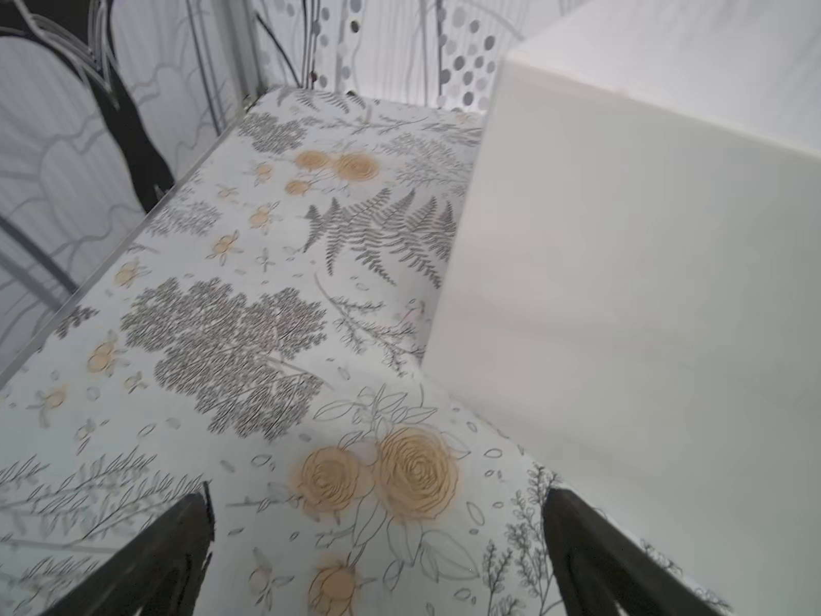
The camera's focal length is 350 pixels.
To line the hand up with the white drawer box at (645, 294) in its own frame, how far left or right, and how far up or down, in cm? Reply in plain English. To center the white drawer box at (645, 294) on the tool axis, the gripper moves 7 centimeters to the right and 5 centimeters up.
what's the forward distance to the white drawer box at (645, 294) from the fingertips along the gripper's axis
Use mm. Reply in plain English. Depth-wise, along the approach, the white drawer box at (645, 294) lies in front of the fingers by 20 millimeters.
